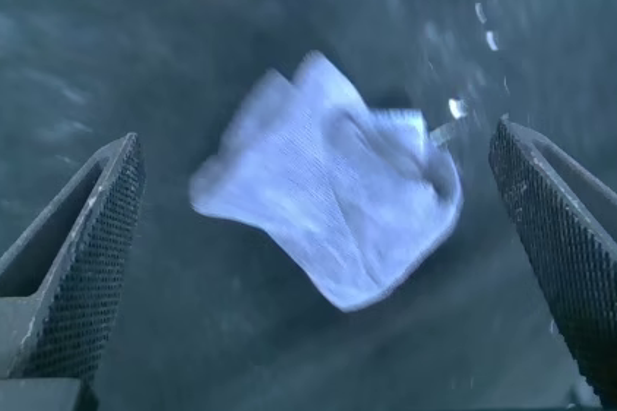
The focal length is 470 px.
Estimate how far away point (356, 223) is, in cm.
21.9
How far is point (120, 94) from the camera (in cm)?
22.0
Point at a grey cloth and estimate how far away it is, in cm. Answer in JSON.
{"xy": [328, 173], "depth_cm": 20.5}
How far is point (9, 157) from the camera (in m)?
0.21
